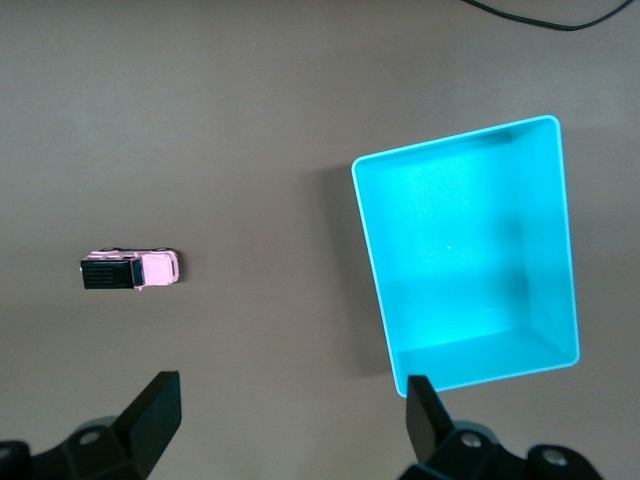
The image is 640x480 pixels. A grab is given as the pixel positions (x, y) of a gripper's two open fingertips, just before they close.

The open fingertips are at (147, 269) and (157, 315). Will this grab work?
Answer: No

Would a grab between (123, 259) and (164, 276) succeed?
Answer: No

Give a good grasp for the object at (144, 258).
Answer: [[133, 245], [134, 290]]

